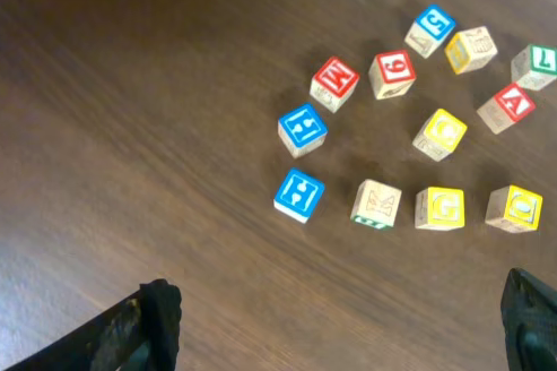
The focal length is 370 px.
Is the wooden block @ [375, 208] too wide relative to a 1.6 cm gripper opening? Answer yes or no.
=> Yes.
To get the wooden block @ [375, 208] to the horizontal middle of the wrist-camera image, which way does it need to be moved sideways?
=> Left.
